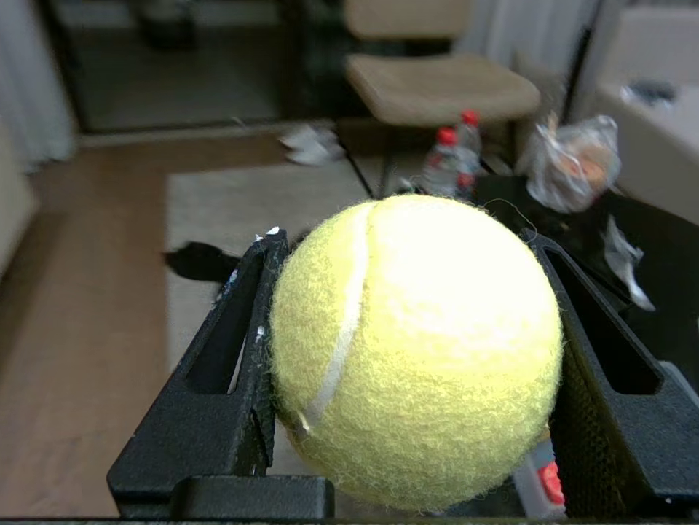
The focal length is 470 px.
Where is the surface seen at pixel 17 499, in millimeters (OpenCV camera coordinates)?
(-656, 467, 946)

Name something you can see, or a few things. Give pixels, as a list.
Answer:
- fuzzy yellow-green ball [416, 350]

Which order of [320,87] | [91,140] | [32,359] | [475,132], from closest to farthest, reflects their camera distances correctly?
[475,132] → [32,359] → [91,140] → [320,87]

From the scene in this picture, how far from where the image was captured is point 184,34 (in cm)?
214.4

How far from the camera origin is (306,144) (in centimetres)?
213.0

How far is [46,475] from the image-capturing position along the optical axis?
0.982 m

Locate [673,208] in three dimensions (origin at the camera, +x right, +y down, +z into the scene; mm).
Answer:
(985, -163, 1436)

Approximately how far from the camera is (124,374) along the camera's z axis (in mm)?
1178

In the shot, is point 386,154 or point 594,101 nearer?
point 594,101

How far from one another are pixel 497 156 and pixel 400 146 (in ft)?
1.394

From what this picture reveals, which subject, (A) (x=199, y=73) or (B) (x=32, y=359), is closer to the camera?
(B) (x=32, y=359)

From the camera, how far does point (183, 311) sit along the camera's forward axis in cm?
134.1

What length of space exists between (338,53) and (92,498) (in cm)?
191.5

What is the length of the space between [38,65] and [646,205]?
1.961m

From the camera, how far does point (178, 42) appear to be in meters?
2.166

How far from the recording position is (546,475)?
1.740 ft

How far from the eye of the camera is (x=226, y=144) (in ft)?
6.833

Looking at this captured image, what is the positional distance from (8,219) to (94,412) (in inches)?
25.32
